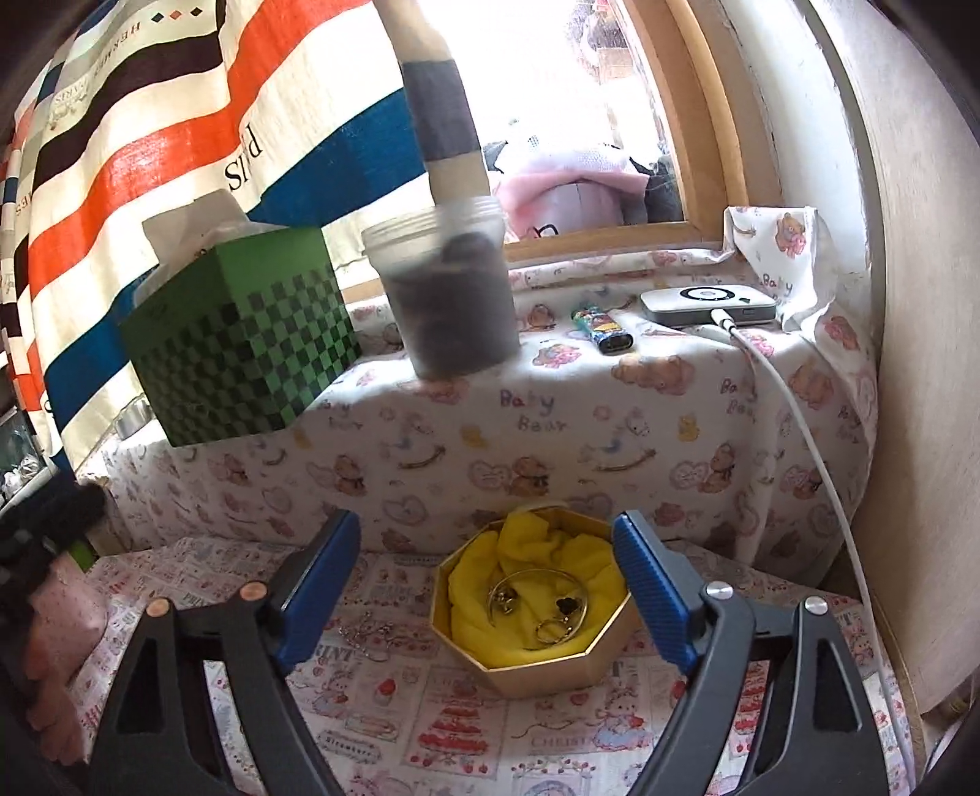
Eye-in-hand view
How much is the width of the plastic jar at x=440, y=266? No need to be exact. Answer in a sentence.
To grasp the plastic jar at x=440, y=266, the gripper must open about 75 mm.

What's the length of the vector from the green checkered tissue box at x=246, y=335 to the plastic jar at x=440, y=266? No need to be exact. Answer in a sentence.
From the green checkered tissue box at x=246, y=335 to the plastic jar at x=440, y=266 it is 127 mm.

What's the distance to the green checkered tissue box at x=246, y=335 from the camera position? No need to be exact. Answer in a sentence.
Seen from the camera, the green checkered tissue box at x=246, y=335 lies at a depth of 193 mm.

